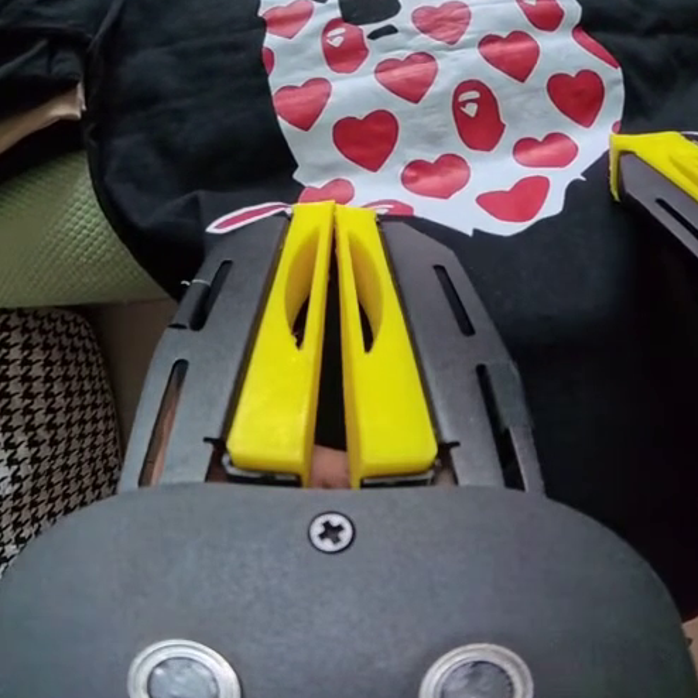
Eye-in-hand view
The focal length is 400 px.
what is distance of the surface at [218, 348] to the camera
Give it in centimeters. 8.1 centimeters
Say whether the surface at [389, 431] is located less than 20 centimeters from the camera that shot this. yes
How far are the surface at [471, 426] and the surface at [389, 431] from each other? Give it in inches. 0.6 inches
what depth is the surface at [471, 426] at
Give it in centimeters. 7.4 centimeters
